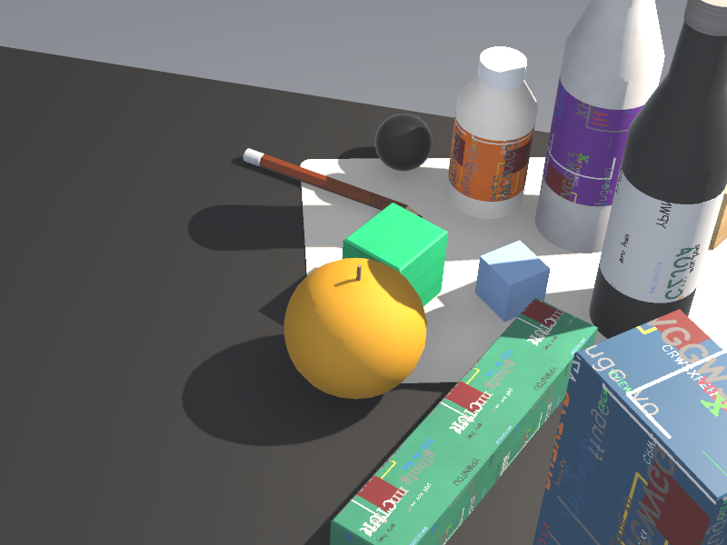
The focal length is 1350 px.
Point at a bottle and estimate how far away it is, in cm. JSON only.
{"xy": [492, 137], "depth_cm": 86.5}
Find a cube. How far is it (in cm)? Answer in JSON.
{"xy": [511, 280], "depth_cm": 81.9}
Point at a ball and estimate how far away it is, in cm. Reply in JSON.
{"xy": [403, 142], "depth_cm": 91.6}
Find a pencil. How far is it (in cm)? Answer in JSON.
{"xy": [321, 181], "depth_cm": 91.9}
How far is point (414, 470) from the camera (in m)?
0.70
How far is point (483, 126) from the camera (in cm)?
86.2
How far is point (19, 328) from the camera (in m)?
0.81
